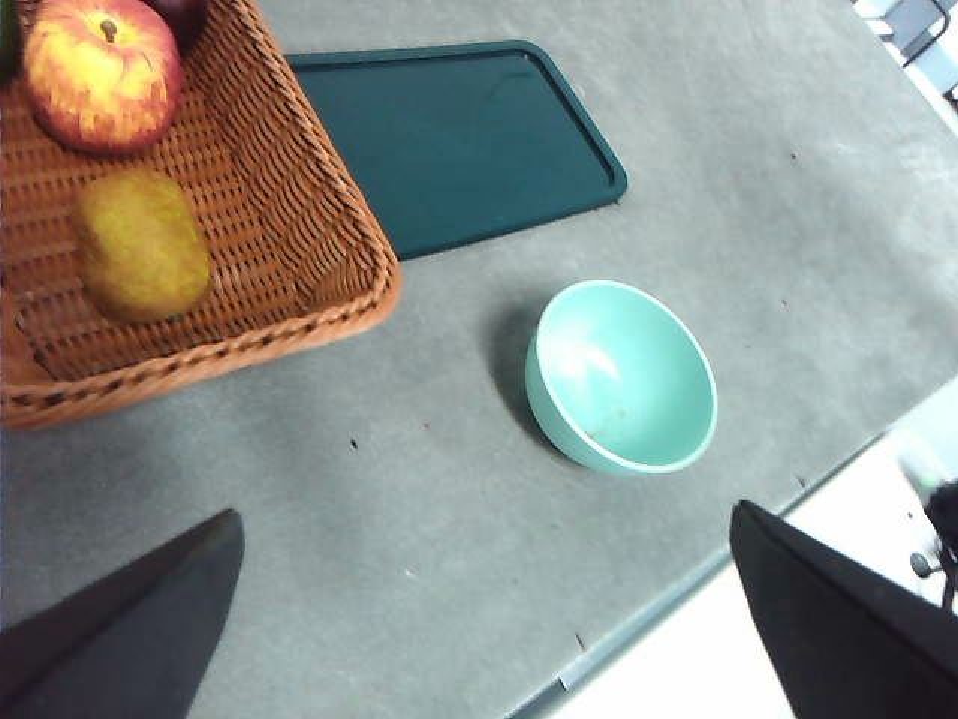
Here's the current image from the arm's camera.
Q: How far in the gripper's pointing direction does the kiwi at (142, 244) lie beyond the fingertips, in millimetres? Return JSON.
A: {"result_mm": 194}
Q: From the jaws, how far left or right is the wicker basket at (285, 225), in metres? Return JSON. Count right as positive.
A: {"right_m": -0.115}
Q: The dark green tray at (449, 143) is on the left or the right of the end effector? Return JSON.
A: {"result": "left"}
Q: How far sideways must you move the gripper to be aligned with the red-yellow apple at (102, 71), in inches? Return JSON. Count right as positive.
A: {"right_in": -7.0}
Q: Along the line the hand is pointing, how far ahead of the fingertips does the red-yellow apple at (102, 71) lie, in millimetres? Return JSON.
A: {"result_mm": 234}
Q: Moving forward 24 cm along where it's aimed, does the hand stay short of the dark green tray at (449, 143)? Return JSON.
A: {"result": true}
